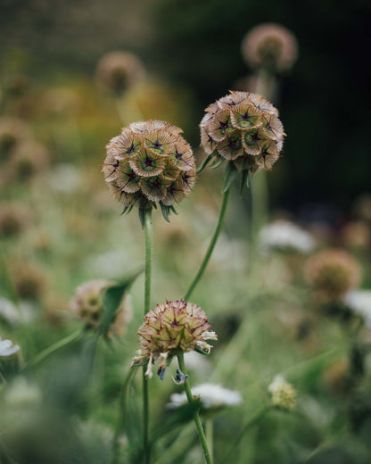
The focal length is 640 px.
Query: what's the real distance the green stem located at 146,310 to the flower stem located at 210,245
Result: 33 millimetres.
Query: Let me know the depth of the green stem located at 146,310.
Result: 207 millimetres.
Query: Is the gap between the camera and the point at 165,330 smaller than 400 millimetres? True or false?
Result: True.
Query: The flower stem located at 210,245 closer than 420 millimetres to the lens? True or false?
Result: True.
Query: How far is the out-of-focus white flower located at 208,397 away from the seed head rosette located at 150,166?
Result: 94 millimetres.
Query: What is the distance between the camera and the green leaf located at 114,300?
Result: 211 millimetres.
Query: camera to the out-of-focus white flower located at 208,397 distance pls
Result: 245 millimetres.
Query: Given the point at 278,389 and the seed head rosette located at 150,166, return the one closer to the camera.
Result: The seed head rosette located at 150,166.
